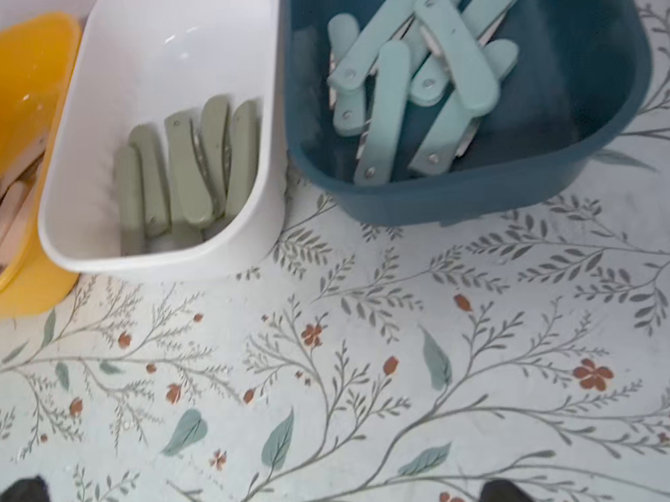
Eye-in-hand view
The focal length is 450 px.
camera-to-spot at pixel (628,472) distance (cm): 22.2
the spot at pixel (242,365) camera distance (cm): 27.7
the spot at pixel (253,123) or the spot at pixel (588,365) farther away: spot at pixel (253,123)
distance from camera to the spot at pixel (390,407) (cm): 25.1
